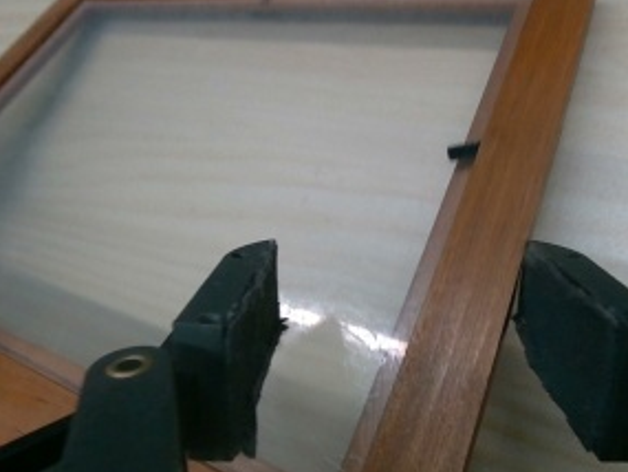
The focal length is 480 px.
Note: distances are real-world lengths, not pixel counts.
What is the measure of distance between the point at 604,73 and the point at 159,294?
0.561ft

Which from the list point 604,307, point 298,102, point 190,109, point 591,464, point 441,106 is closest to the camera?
point 604,307

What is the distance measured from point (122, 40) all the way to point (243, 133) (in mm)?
109

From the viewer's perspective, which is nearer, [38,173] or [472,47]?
[472,47]

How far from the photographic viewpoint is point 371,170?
0.17 m

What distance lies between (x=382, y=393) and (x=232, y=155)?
0.410 ft

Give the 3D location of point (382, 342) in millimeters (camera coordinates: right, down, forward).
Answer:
(21, 32, 142)

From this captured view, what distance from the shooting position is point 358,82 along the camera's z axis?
0.18 meters

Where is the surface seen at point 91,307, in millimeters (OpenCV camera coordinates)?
(-86, 28, 195)

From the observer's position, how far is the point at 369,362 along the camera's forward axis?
0.14 meters

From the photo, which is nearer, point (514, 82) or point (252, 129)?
point (514, 82)

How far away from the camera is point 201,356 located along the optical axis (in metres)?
0.07

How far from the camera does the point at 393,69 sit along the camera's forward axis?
0.18m

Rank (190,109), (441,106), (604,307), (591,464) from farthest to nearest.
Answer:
(190,109)
(441,106)
(591,464)
(604,307)

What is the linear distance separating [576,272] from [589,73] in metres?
0.10

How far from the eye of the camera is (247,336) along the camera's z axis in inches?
3.12

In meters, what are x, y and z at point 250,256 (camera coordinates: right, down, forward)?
(-0.012, 0.004, 0.094)

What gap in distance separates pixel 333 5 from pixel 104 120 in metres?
0.12

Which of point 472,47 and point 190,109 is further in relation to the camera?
point 190,109

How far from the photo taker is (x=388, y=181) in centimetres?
16.1

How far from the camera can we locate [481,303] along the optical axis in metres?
0.10

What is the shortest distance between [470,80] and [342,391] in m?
0.11

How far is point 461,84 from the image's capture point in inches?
6.46
